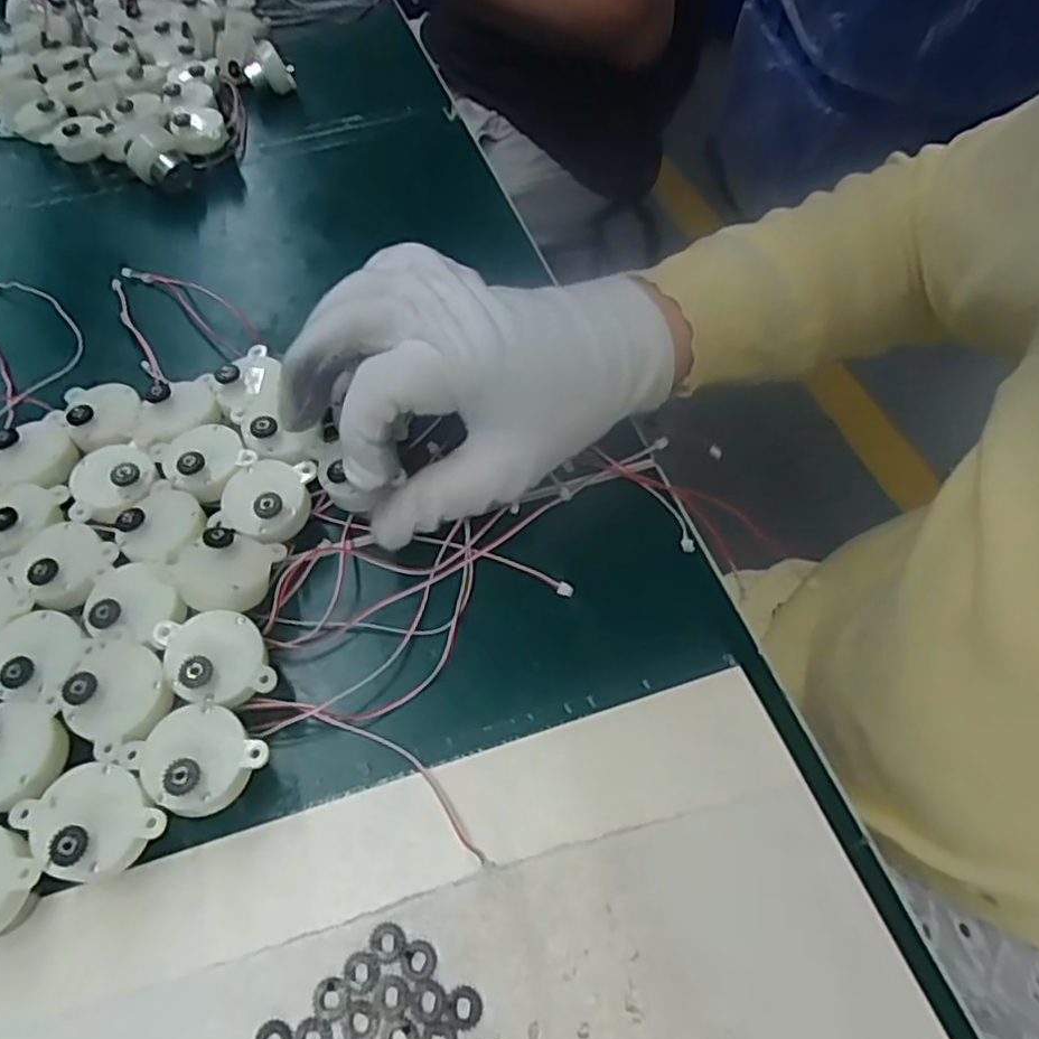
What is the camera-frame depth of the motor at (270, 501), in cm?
28.7
